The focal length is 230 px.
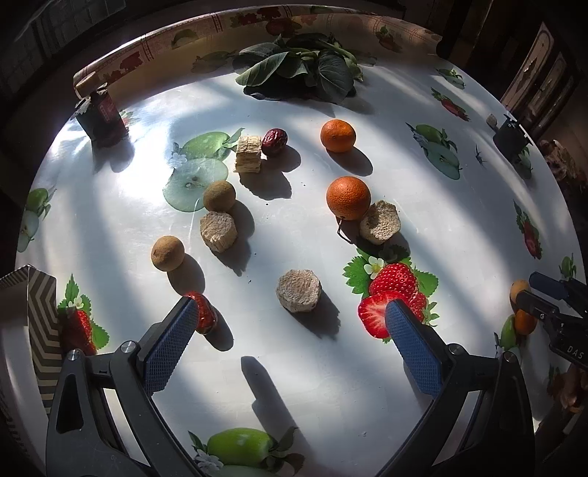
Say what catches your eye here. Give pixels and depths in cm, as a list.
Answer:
- tan chunk (300, 295): 12.9 cm
- red fruit (204, 312): 12.5 cm
- date (274, 141): 17.5 cm

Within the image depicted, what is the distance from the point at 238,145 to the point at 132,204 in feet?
0.365

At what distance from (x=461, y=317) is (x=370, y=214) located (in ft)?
0.396

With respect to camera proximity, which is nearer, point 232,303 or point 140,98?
point 232,303

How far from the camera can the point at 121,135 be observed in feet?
0.669

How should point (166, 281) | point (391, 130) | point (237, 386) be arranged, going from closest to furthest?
point (237, 386) < point (166, 281) < point (391, 130)

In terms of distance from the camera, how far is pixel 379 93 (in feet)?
0.827

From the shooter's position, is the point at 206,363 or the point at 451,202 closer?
the point at 206,363

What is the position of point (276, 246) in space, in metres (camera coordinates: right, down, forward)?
(-0.010, 0.005, 0.159)

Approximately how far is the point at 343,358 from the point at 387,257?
81mm

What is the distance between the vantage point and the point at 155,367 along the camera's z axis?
64 millimetres

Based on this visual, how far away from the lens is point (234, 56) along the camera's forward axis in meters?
0.287

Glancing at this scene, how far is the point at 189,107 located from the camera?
221mm

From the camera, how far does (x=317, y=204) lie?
173mm

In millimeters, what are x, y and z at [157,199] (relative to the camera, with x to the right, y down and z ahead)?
(-116, -35, 170)

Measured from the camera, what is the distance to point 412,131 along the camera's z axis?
0.222 m

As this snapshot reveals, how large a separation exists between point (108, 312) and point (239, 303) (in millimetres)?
114

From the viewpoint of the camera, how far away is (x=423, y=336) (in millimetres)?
74
